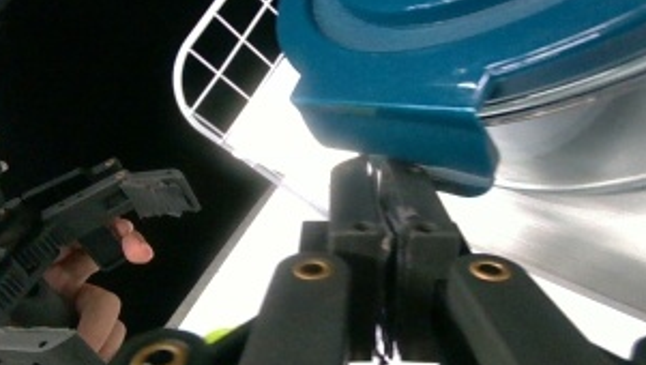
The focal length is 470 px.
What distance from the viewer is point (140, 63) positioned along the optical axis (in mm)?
1019

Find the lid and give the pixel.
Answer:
(518, 16)

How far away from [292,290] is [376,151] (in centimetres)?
3.1

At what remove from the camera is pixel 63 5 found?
0.918m

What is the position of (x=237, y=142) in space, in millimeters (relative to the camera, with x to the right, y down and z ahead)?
(-48, -22, 263)

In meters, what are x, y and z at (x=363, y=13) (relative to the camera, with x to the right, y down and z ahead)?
(0.009, -0.039, 0.107)

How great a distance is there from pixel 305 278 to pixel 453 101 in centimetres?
3.7

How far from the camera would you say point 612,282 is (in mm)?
273

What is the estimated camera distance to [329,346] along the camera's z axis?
0.190 feet

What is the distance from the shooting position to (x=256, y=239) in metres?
0.547

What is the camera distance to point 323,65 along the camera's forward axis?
0.106 meters

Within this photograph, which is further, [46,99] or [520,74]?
[46,99]

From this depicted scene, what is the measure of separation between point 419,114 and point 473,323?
0.035 metres

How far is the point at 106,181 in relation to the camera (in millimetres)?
259

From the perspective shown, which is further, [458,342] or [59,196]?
[59,196]

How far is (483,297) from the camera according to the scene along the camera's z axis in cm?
6.5

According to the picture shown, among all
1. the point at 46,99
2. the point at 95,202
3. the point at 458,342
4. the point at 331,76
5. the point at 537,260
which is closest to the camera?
the point at 458,342

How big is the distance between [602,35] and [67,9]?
3.506ft
